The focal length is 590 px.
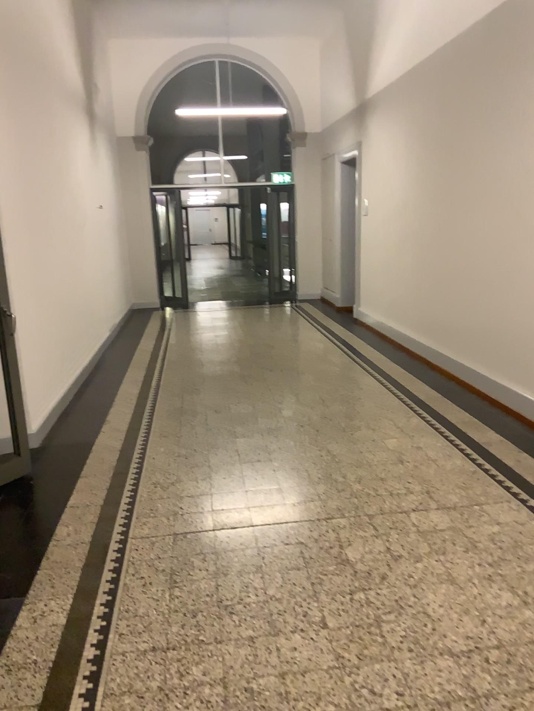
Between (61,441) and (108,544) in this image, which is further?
(61,441)

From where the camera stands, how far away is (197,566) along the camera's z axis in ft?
8.70

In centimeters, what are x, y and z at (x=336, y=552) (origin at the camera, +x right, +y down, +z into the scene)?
(33, 95, 272)

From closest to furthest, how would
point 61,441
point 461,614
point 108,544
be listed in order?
point 461,614
point 108,544
point 61,441

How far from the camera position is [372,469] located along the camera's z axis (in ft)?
11.8

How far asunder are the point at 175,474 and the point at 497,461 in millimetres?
1983

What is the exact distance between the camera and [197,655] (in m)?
2.11

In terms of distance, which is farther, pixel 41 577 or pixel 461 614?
pixel 41 577

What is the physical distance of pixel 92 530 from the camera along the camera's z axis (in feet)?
9.78

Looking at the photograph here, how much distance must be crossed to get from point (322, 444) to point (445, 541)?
133cm

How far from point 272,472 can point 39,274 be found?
2.34 m

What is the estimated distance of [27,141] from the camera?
431 cm

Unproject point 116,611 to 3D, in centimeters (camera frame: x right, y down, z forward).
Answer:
(-60, 106, 237)

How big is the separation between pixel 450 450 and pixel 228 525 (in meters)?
1.63

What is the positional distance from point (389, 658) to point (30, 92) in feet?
14.5

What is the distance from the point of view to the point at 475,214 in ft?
15.7

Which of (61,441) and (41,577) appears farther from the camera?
(61,441)

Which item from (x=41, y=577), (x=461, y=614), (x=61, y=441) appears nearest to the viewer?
(x=461, y=614)

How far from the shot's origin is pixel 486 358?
4.78 metres

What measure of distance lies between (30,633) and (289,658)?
986mm

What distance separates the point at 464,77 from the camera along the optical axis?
4.91m

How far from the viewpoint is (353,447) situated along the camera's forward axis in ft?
12.9

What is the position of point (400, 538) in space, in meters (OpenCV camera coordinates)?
(0.64, 0.91, 2.81)
